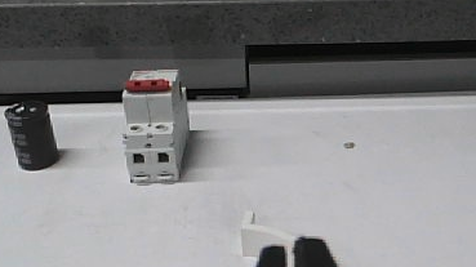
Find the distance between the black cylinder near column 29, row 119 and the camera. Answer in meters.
0.468 m
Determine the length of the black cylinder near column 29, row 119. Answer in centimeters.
5.2 cm
